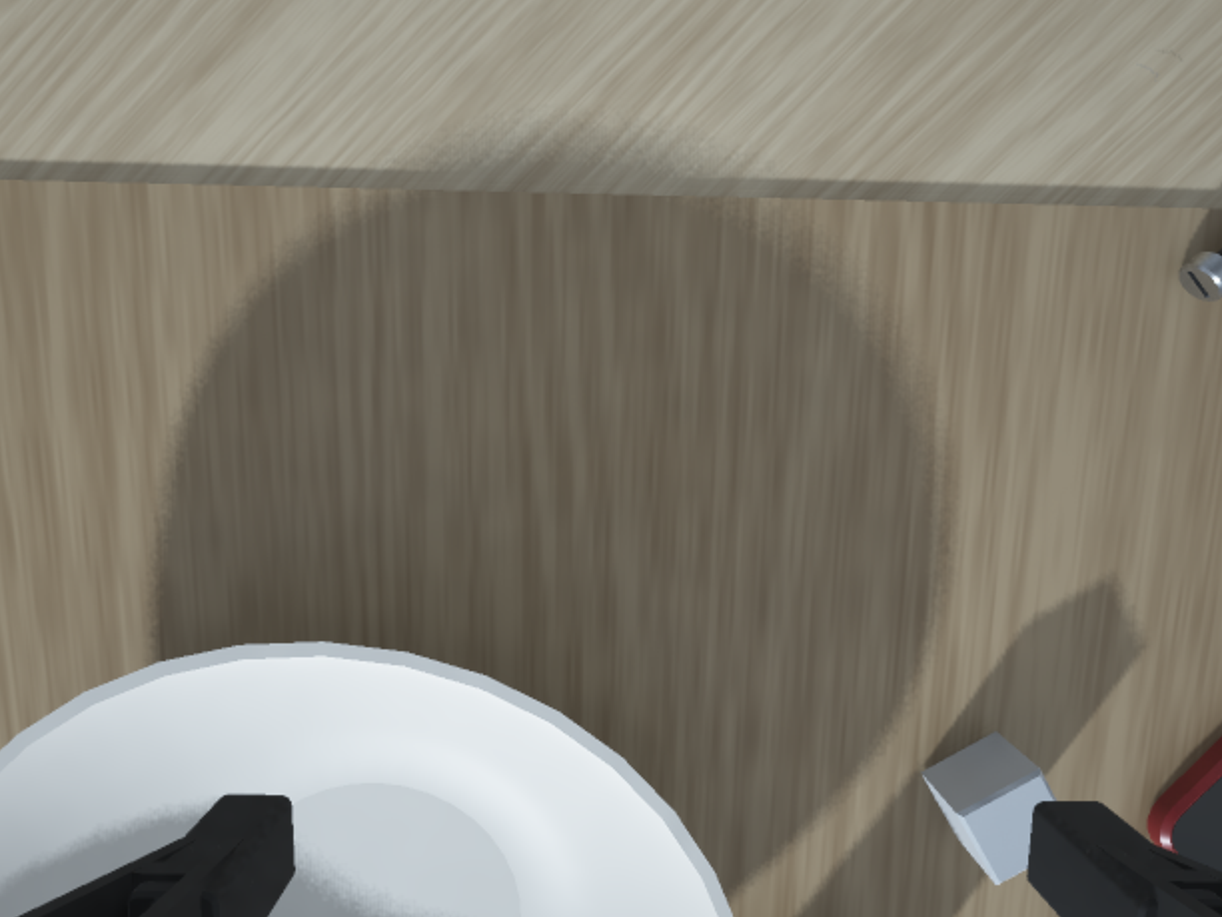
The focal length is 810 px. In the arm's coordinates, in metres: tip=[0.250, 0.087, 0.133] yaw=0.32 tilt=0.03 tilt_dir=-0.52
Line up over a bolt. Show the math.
Bolt: at (1219, 266)
Where the gripper would land: (622, 623)
Offset right in the image ≈ 0.135 m
Offset up in the image ≈ 0.089 m
Image right, in the arm's axes = (cos(yaw), sin(yaw)) = (cos(0.32), sin(0.32)) = (0.949, 0.315)
Image up, in the arm's axes = (-sin(yaw), cos(yaw)) = (-0.315, 0.949)
Move = offset right × image right + offset up × image up = 0.135 × (0.949, 0.315) + 0.089 × (-0.315, 0.949) = (0.100, 0.127) m
Target = tip + move = (0.250, 0.087) + (0.100, 0.127) = (0.350, 0.214) m
Length of the move = √(0.100² + 0.127²) = 0.162 m
Lined up before the move (within 0.02 m)? 0.162 ≥ 0.02, so no
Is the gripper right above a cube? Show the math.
Cube: at (991, 802)
Where the gripper would land: (622, 623)
Offset right in the image ≈ 0.089 m
Offset up in the image ≈ -0.037 m
Image right, in the arm's axes = (cos(yaw), sin(yaw)) = (cos(0.32), sin(0.32)) = (0.949, 0.315)
Image up, in the arm's axes = (-sin(yaw), cos(yaw)) = (-0.315, 0.949)
Move = offset right × image right + offset up × image up = 0.089 × (0.949, 0.315) + (-0.037) × (-0.315, 0.949) = (0.096, -0.007) m
Target = tip + move = (0.250, 0.087) + (0.096, -0.007) = (0.346, 0.080) m
Length of the move = √(0.096² + (-0.007)²) = 0.096 m
Lined up (within 0.02 m)? 0.096 ≥ 0.02, so no
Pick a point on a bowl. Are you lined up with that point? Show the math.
Bowl: at (400, 850)
Where the gripper would land: (622, 623)
Offset right in the image ≈ -0.057 m
Offset up in the image ≈ -0.061 m
Image right, in the arm's axes = (cos(yaw), sin(yaw)) = (cos(0.32), sin(0.32)) = (0.949, 0.315)
Image up, in the arm's axes = (-sin(yaw), cos(yaw)) = (-0.315, 0.949)
Move = offset right × image right + offset up × image up = -0.057 × (0.949, 0.315) + (-0.061) × (-0.315, 0.949) = (-0.035, -0.076) m
Target = tip + move = (0.250, 0.087) + (-0.035, -0.076) = (0.215, 0.011) m
Length of the move = √((-0.035)² + (-0.076)²) = 0.084 m
Lined up (within 0.02 m)? 0.084 ≥ 0.02, so no
